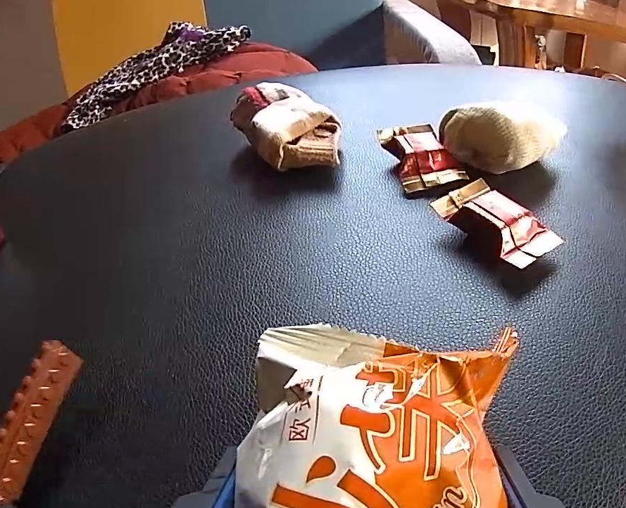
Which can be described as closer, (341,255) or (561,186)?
(341,255)

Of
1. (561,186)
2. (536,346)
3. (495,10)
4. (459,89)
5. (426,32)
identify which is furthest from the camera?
(495,10)

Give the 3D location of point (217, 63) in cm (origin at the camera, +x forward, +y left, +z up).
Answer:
(61.3, 15.1, 29.7)

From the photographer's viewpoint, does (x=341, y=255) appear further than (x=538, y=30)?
No

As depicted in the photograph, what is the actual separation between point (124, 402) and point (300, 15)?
0.894 m

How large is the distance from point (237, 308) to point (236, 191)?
104mm

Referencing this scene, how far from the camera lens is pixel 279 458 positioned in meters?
0.081

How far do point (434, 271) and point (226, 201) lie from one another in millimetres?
138

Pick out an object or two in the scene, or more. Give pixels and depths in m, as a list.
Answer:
- beige rolled sock (499, 135): 0.230 m
- brown folded sock (291, 127): 0.270 m

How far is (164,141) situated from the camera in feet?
1.192

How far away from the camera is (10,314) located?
0.739ft

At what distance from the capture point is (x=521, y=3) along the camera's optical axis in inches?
27.56

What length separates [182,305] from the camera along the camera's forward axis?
0.669ft

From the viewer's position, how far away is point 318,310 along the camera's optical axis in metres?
0.187

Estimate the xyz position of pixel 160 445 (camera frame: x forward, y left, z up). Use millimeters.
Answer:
(148, 61, -70)

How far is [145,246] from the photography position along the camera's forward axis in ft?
0.811

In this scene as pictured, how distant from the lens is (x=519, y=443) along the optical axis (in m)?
0.127

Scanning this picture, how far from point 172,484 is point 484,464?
0.113 m
